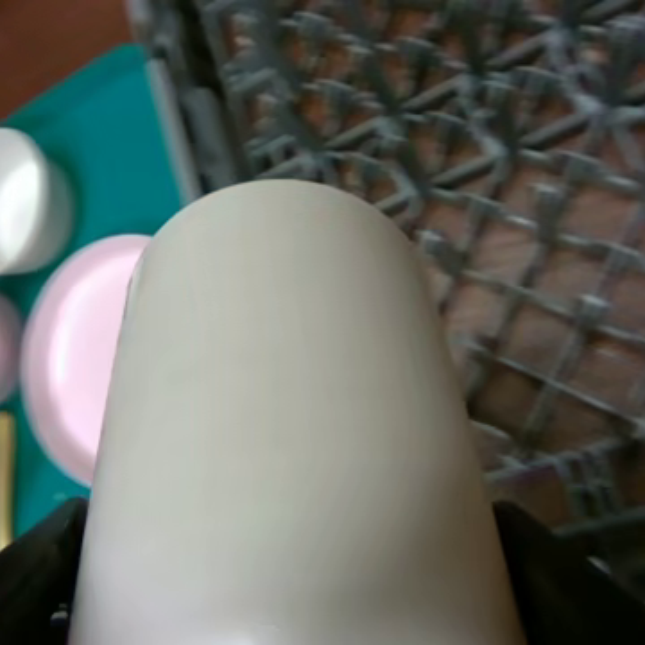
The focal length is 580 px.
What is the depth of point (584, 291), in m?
0.316
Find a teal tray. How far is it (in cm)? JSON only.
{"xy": [92, 122], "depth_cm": 48.1}
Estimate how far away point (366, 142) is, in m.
0.367
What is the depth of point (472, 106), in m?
0.342
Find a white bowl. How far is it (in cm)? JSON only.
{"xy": [0, 224], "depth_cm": 49.4}
